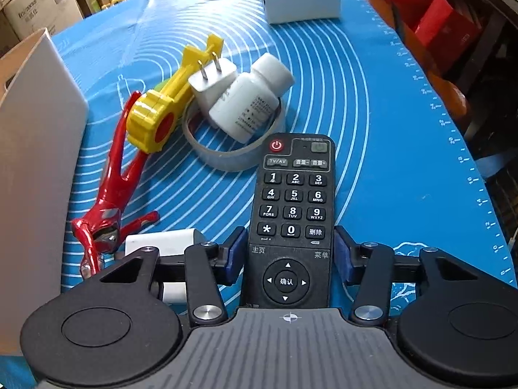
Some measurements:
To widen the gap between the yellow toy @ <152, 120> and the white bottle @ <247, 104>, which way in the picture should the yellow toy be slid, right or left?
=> left
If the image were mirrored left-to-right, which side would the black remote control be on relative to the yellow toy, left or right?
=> left
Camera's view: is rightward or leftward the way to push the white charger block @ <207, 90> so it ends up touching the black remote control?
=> rightward
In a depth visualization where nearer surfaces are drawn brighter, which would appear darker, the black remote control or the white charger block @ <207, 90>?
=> the white charger block
